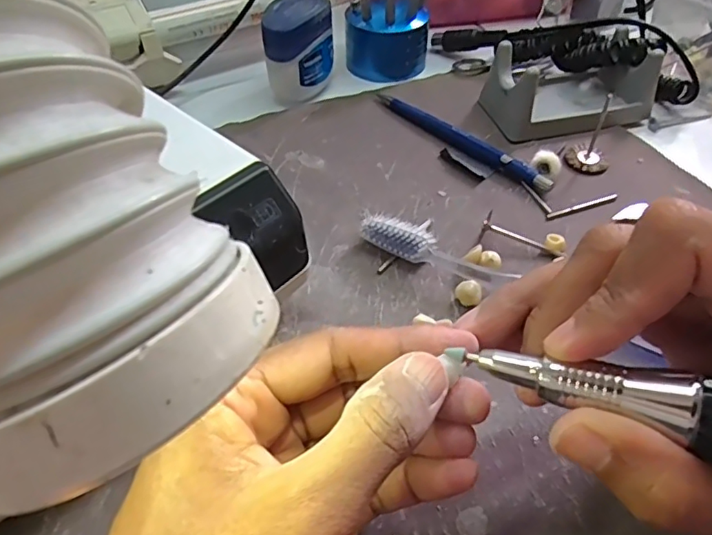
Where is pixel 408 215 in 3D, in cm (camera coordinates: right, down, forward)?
(2.8, -2.8, 29.0)

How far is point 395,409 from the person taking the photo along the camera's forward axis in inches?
5.32

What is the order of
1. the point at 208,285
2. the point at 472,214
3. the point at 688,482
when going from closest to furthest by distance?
the point at 208,285 → the point at 688,482 → the point at 472,214

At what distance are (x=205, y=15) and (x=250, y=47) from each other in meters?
0.034

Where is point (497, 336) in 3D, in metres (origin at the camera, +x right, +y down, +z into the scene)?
(0.044, 0.021, 0.168)

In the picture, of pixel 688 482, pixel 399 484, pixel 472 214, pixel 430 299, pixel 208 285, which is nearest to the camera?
pixel 208 285

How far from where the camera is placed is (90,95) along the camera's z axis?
8.5 cm

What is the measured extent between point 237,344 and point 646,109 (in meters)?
0.350

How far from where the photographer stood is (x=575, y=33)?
36.5 cm

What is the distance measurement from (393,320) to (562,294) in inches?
4.06

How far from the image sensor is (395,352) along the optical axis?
0.161 metres

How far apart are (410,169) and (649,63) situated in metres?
0.162

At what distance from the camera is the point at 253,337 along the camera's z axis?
92 mm

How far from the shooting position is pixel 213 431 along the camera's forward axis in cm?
14.2

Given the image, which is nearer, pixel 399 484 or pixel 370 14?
pixel 399 484

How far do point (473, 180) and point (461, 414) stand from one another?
181mm

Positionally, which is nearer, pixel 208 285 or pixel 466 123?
pixel 208 285

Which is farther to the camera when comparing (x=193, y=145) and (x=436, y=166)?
(x=436, y=166)

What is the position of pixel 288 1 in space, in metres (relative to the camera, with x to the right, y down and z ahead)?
(-0.042, -0.168, 0.343)

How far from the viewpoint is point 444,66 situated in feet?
1.298

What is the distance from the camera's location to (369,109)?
0.356 m

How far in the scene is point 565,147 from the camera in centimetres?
32.6

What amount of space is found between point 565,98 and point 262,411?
0.987 ft
